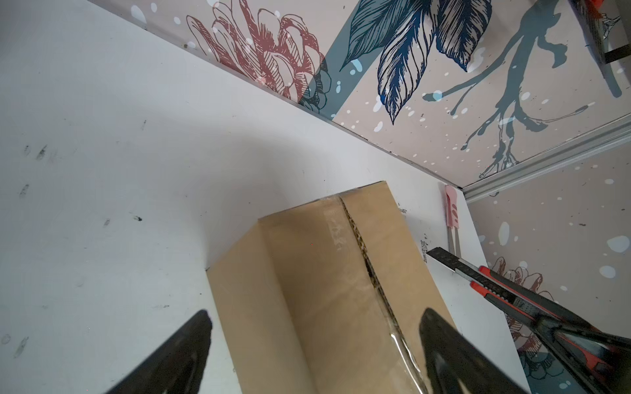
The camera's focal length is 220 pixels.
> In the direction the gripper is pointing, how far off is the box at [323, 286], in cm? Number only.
3.1
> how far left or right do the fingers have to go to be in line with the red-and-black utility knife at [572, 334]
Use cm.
right by 26.1
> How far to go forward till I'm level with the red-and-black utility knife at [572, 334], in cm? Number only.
7.4
